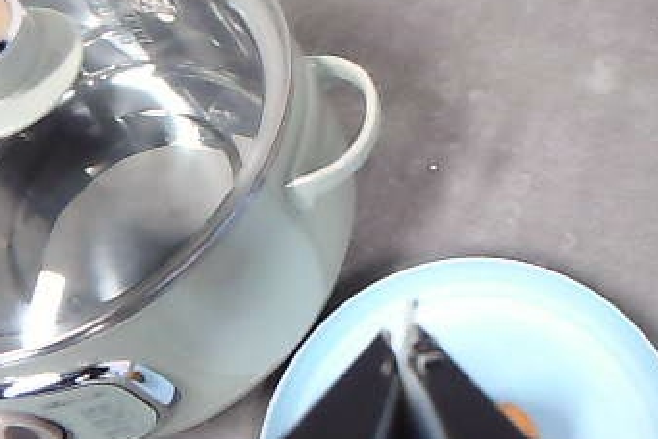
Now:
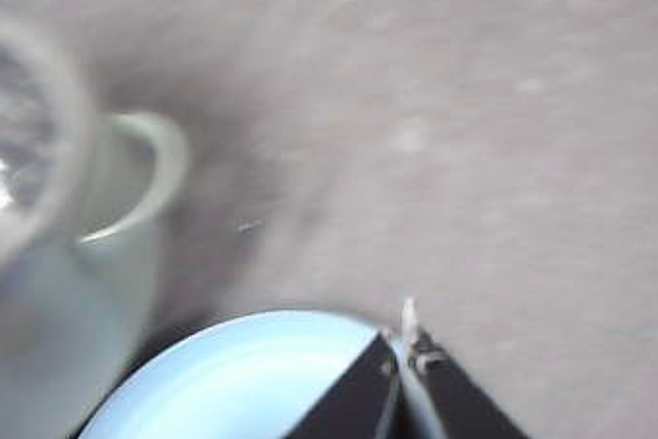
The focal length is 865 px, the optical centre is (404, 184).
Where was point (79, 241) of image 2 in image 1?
[286, 186]
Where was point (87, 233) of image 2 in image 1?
[293, 178]
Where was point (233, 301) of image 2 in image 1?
[421, 243]
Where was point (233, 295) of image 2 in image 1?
[421, 237]
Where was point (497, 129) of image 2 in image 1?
out of view
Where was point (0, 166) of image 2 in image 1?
[195, 104]
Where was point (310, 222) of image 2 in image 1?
[498, 165]
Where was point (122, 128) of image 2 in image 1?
[323, 68]
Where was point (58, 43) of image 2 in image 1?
out of view
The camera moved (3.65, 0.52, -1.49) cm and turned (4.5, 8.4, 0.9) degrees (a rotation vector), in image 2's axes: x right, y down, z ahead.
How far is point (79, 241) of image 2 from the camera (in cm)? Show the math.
Same point in image 1: (286, 186)
Lens distortion: small
Without the rotation = (286, 186) rotated by (-4.5, -8.4, -0.9) degrees = (153, 258)
Disparity in x = 153 - 79 = 74 px
Pixels from centre = 153 - 404 = -251 px
Depth = (focal length * move right - pixels from centre * move ahead) / disparity = (865 * 3.65 - (-251) * (-1.49)) / 74 = (3157.25 - 373.99) / 74 = 2783.26 / 74 = 37.6 cm
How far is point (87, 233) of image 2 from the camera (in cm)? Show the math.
Same point in image 1: (293, 178)
Lens distortion: small
Without the rotation = (293, 178) rotated by (-4.5, -8.4, -0.9) degrees = (161, 250)
Disparity in x = 161 - 87 = 74 px
Pixels from centre = 161 - 404 = -243 px
Depth = (focal length * move right - pixels from centre * move ahead) / disparity = (865 * 3.65 - (-243) * (-1.49)) / 74 = (3157.25 - 362.07) / 74 = 2795.18 / 74 = 37.8 cm
